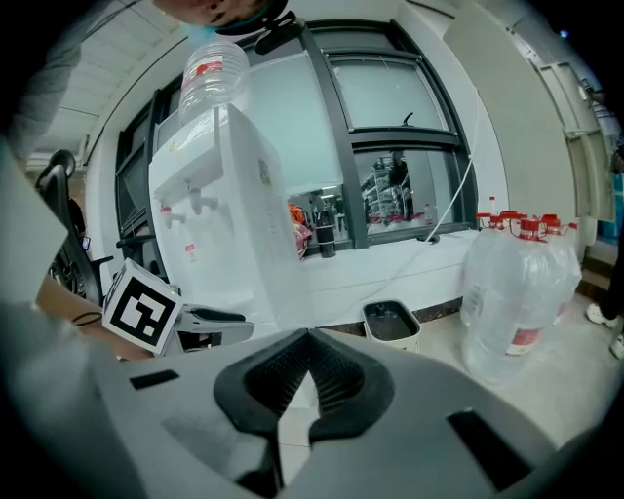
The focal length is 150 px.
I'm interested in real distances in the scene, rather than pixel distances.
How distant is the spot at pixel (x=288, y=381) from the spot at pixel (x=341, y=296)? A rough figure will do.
22 inches

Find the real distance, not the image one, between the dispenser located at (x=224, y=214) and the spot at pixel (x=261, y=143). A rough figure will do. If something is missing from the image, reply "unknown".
9 inches

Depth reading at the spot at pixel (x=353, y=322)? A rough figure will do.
24 inches

